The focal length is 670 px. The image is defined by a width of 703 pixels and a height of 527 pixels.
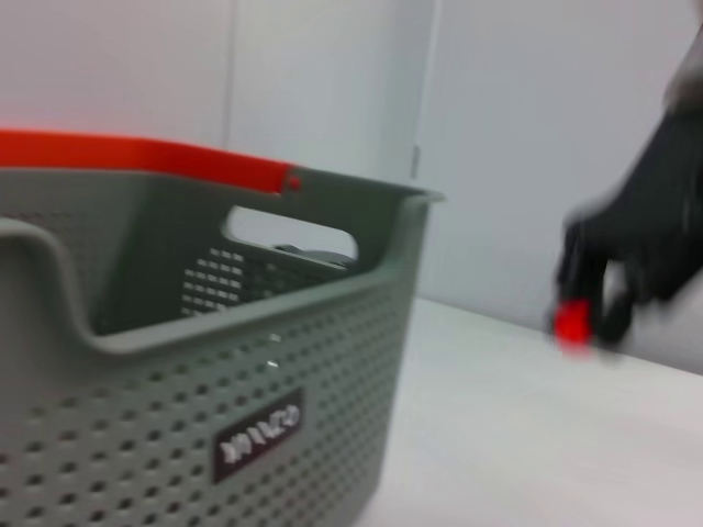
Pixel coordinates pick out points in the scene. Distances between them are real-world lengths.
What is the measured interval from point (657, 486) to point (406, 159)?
1.735 ft

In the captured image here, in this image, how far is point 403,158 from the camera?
0.89 metres

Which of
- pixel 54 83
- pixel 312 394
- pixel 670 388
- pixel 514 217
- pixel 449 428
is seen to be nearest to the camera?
pixel 312 394

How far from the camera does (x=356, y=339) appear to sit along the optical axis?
32.8 cm

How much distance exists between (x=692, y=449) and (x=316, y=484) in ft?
1.29

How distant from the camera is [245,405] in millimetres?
256

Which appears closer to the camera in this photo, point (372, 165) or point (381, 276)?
point (381, 276)

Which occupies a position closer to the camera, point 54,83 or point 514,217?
point 54,83

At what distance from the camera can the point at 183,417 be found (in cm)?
22.9

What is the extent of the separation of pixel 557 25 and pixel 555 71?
0.05 meters

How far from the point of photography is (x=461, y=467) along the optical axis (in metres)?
0.48

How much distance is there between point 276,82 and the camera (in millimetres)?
629

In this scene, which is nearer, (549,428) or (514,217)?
(549,428)

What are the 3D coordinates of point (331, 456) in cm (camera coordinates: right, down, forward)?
(-0.6, 9.3, 33.0)

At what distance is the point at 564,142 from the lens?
831mm

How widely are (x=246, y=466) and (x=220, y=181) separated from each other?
27.6 cm

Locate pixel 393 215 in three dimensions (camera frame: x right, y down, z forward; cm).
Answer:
(3.1, -3.3, 42.2)

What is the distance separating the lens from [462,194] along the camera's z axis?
903 mm

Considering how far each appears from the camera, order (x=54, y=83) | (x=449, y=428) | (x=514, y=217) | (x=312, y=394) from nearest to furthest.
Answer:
(x=312, y=394), (x=54, y=83), (x=449, y=428), (x=514, y=217)

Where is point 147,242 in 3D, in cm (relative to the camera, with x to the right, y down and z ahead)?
(-14.9, -2.0, 51.0)

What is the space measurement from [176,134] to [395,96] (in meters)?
0.37

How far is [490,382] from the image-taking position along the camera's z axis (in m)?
0.66

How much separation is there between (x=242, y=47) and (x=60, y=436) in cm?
45.6
